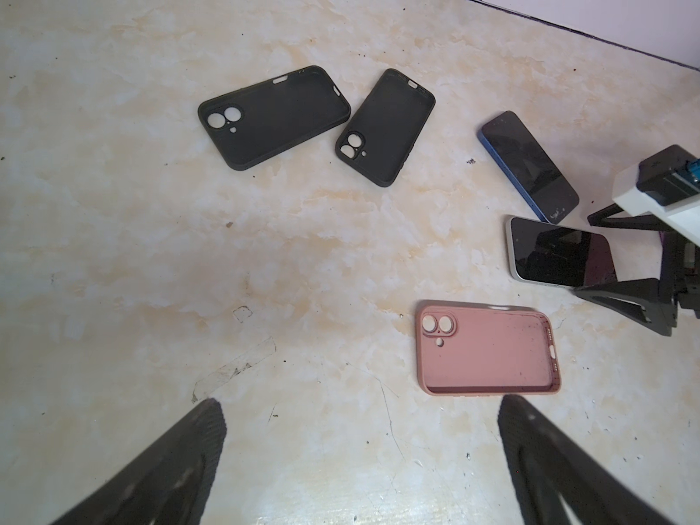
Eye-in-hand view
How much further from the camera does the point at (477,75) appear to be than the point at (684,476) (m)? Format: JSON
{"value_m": 0.106}
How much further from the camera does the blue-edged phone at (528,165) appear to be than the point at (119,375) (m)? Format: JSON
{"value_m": 0.134}
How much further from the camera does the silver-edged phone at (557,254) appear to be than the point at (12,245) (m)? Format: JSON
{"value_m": 0.096}
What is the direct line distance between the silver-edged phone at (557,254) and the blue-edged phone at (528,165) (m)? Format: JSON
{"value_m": 0.111}
